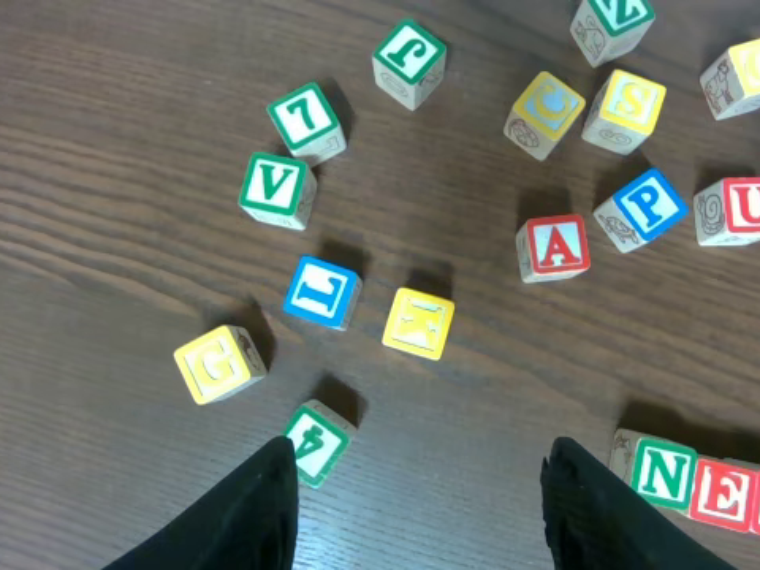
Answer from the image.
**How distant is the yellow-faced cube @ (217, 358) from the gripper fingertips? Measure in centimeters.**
18.6 cm.

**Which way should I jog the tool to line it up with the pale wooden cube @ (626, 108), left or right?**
Right.

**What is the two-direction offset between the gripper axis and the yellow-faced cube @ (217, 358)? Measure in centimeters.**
Left 9.8 cm, down 7.2 cm.

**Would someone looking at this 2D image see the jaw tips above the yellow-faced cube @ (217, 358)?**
No.

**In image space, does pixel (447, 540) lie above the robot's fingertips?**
No.

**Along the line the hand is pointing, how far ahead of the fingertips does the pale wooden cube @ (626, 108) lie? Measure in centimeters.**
21.6 cm.

